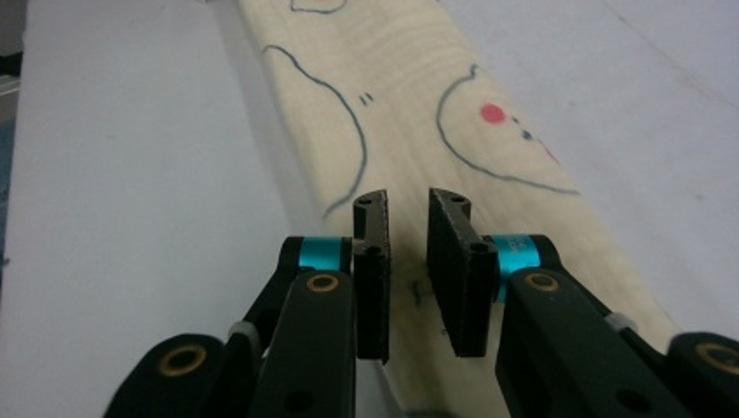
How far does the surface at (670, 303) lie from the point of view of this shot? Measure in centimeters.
10.5 centimeters.
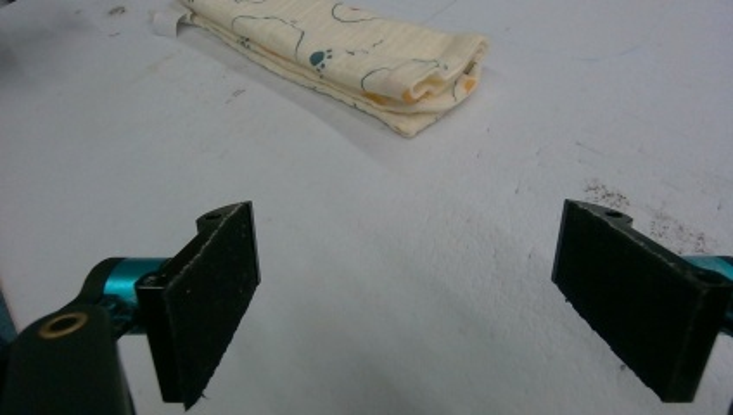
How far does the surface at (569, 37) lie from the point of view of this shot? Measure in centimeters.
23.4 centimeters.
